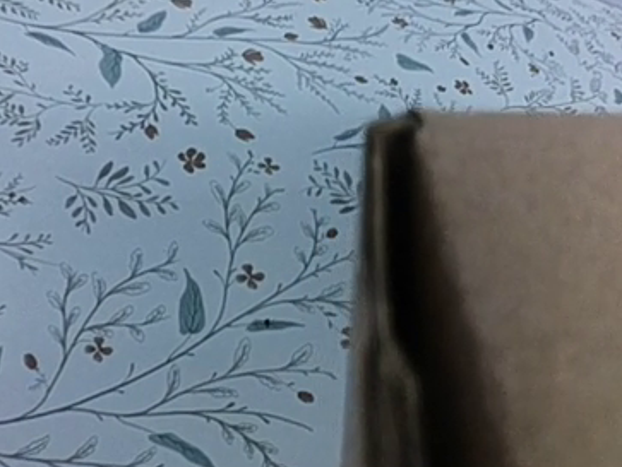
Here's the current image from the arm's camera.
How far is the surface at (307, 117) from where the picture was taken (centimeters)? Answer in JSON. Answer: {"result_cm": 37.8}
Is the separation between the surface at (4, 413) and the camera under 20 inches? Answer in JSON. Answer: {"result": true}
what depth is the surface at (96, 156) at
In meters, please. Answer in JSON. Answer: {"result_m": 0.313}
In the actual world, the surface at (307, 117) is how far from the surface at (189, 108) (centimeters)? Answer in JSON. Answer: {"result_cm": 7.8}
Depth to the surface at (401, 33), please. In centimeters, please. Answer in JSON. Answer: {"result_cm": 46.4}
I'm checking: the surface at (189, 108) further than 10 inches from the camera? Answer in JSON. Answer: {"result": true}
